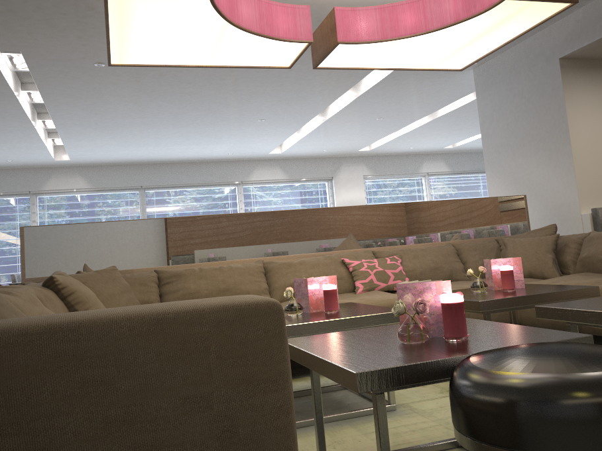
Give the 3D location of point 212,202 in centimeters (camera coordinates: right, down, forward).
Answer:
(-161, -43, 1069)

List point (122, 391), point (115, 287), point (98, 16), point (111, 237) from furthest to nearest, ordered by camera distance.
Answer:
point (98, 16) → point (111, 237) → point (115, 287) → point (122, 391)

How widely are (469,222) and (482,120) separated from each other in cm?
196

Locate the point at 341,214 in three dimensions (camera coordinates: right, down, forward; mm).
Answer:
(299, -79, 4301)

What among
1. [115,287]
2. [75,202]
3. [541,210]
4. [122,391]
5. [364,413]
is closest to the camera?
[122,391]

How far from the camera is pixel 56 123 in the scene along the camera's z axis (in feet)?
22.9

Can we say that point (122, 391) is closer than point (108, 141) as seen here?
Yes

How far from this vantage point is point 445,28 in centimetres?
332

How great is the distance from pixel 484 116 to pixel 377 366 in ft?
17.2

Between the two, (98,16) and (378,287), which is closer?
(378,287)

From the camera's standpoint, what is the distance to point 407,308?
173 centimetres

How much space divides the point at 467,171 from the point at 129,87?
8.19 meters

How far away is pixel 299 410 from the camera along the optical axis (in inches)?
104

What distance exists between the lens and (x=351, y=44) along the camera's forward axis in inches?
136

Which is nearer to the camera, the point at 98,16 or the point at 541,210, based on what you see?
the point at 98,16

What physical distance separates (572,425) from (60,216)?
10.0 metres

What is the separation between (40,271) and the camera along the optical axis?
3.69m

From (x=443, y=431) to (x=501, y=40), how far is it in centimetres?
249

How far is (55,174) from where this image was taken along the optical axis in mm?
9797

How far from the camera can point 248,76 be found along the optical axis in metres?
5.80

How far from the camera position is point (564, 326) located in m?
3.31

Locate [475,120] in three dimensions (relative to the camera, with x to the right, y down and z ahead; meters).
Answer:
(2.70, -1.62, 8.95)

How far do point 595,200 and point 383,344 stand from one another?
4073mm
